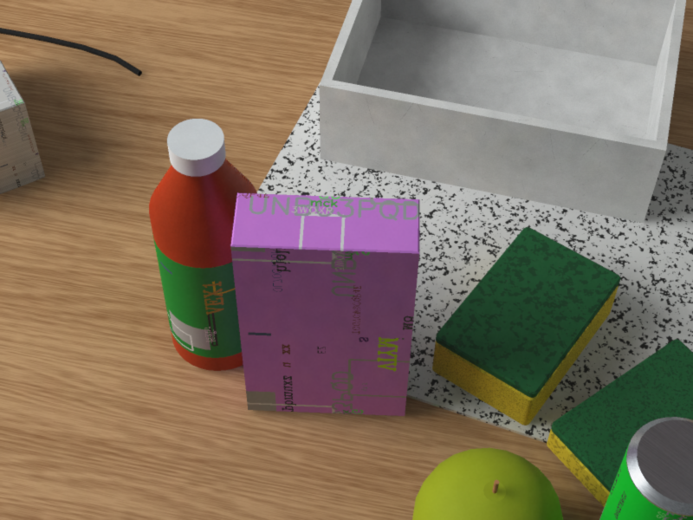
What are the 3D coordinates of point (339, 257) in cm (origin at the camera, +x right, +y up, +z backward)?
(-0.4, 0.1, -62.5)

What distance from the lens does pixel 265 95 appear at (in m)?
0.920

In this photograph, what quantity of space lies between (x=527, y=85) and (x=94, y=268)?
0.351 meters

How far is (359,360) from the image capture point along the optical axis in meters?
0.701

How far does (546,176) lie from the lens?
833 millimetres

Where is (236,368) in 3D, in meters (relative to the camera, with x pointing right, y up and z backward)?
(-0.069, -0.069, -0.771)

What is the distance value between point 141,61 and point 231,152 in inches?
4.79

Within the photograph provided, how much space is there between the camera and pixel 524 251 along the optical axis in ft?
2.551

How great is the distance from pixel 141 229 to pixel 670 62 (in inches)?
14.98

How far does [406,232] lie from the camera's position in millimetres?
627

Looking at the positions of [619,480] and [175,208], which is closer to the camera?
[619,480]

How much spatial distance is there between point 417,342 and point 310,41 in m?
0.296

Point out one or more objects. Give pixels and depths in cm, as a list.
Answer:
- bin (514, 74): 93.0 cm
- bottle (199, 244): 66.8 cm

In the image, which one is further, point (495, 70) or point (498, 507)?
point (495, 70)

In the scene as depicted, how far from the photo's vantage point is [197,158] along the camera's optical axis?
0.637 m

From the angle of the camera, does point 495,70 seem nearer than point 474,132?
No

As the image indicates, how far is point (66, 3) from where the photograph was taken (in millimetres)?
983

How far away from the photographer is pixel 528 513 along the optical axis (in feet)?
2.077
